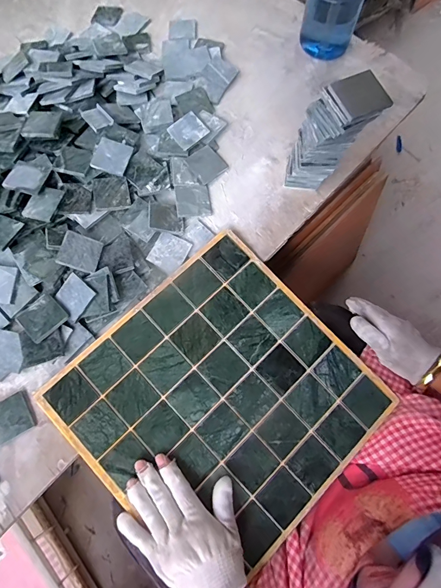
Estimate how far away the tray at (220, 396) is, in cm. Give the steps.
Edges: (123, 315), (313, 504)
True span ~ 33.6 cm
Span in the image = sqrt((313 - 123)**2 + (504 - 315)**2) = 268 px
Focal length ~ 340 px
Distance = focal length * true span / span in the image = 340 * 33.6 / 268 = 42.6 cm
